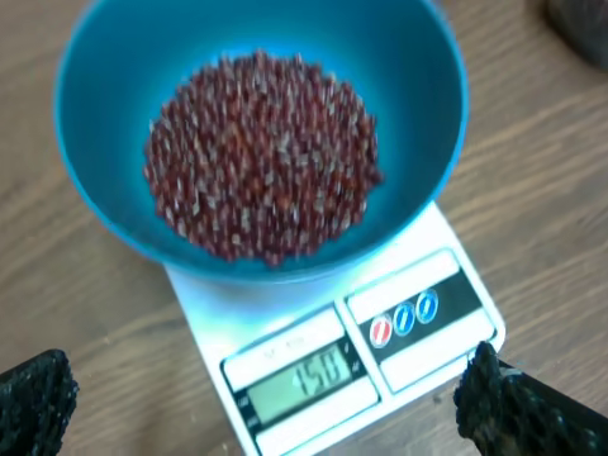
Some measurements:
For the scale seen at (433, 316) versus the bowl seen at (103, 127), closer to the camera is the bowl.
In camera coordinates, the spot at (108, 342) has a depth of 0.227 metres.
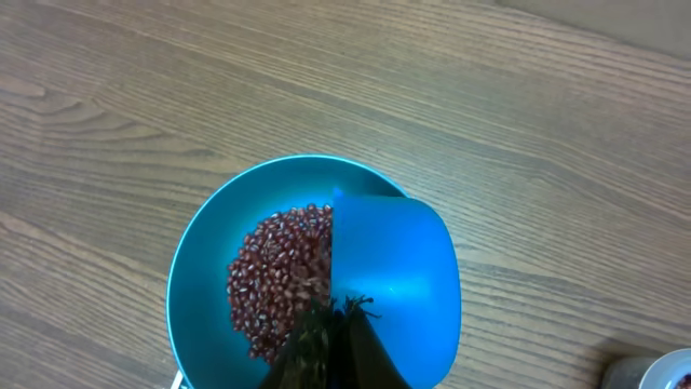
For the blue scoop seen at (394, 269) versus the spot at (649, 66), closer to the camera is the blue scoop seen at (394, 269).
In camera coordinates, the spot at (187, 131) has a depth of 0.336 metres.
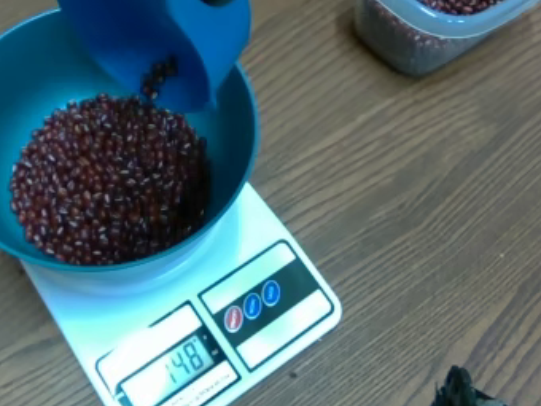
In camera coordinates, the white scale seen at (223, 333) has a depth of 0.307 metres.
